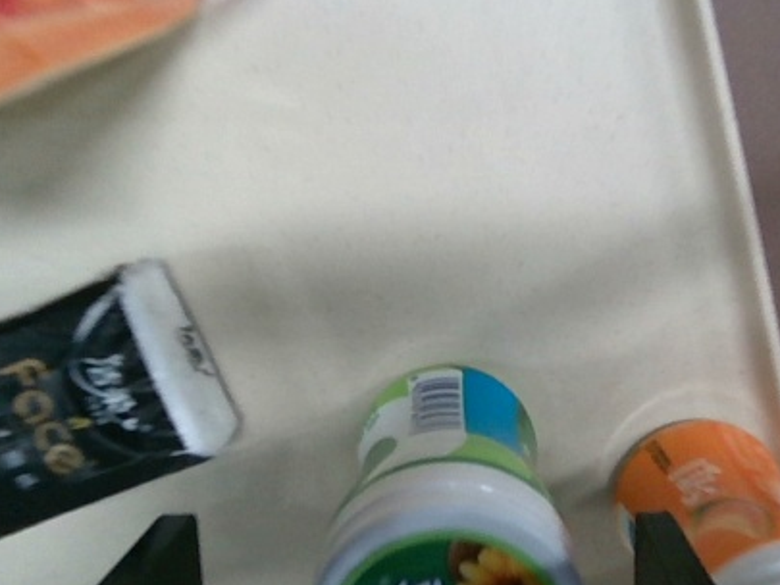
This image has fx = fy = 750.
teleop check: sideways distance from claw to the tray at 501,131 in inches?
0.7 in right to line up with the tray at 501,131.
Is the gripper more to the left than the orange bottle at 752,526 is? True or false?
true
Report the horizontal and vertical correction that brings the gripper in line with the gum at 447,576. I need it in inches.
0.2 in right and 0.1 in down, roughly.
What's the approach-axis offset to the orange bottle at 752,526 from the fingertips in inches?
Looks like 0.7 in.
how far is the tray at 501,131 in front of gripper along the direction its pointing
I need it in inches.
2.3 in from the fingertips.
